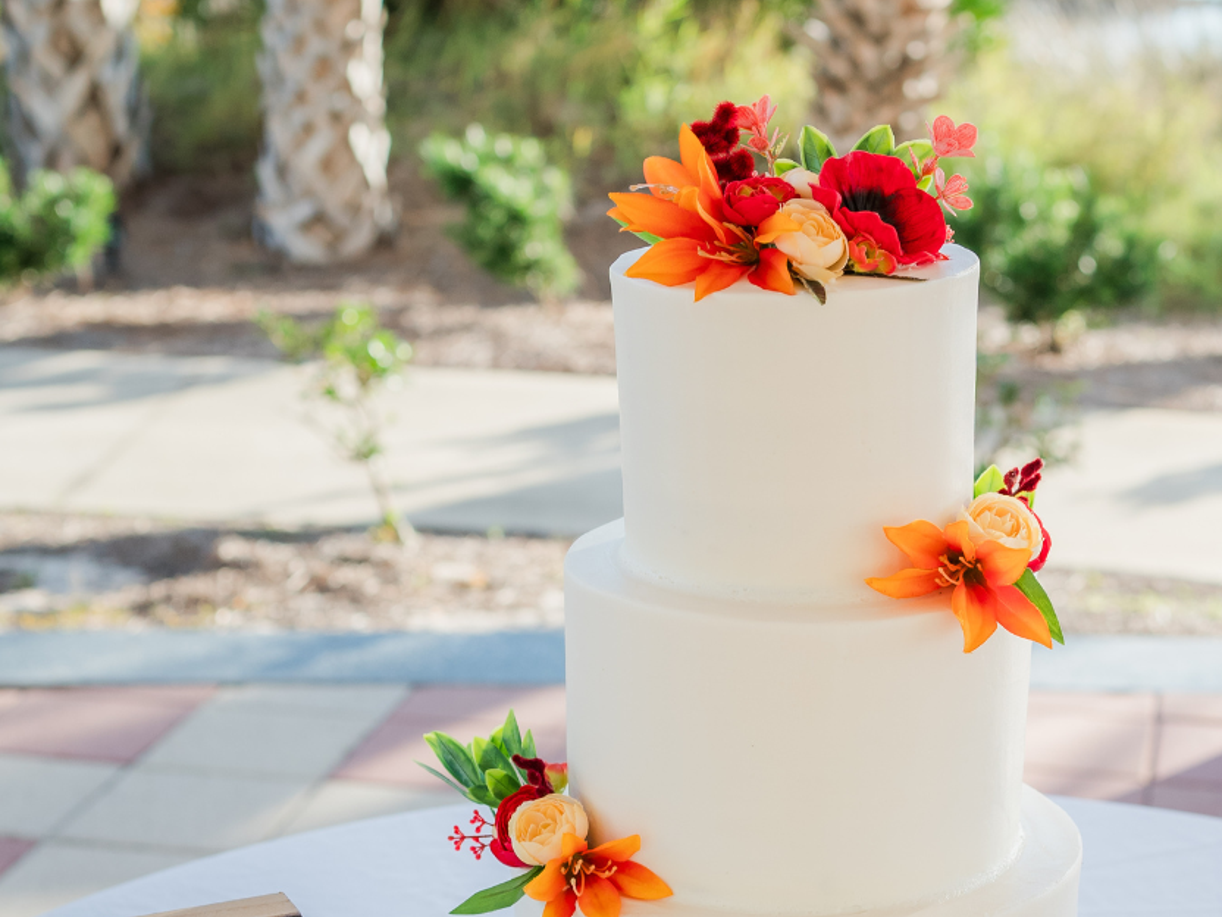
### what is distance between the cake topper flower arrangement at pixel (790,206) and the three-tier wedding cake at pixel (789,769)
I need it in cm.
The distance is about 23.1 centimetres.

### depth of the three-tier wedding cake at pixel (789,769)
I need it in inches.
Around 44.6 inches.

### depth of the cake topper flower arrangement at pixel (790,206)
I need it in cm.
106.9 centimetres.

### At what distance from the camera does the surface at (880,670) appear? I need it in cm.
112.6 centimetres from the camera.

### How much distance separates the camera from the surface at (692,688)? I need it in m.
Roughly 1.132 metres from the viewpoint.

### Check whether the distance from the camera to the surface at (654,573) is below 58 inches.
yes

